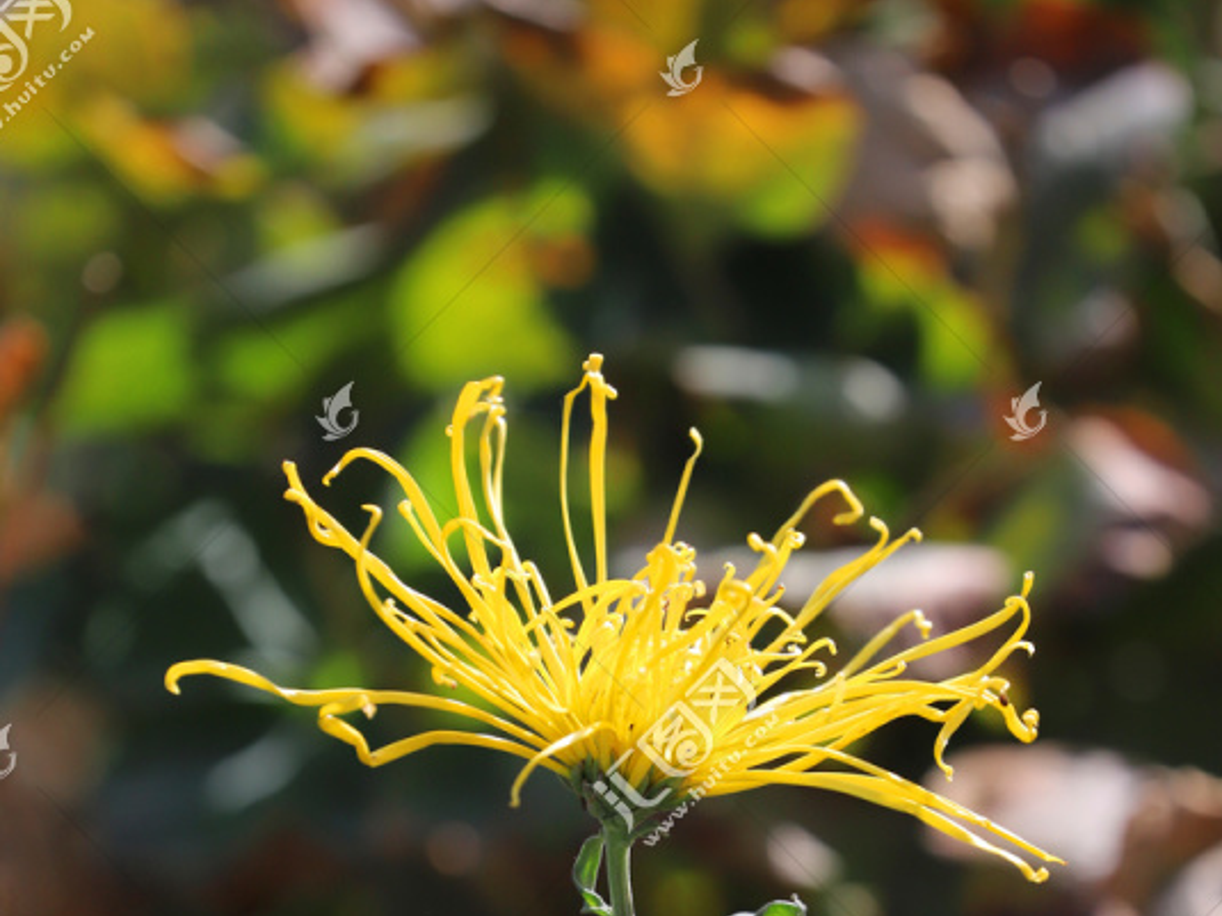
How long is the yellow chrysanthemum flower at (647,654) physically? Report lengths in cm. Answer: roughly 15.6 cm
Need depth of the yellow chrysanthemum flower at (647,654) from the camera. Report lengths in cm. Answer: roughly 52.3 cm
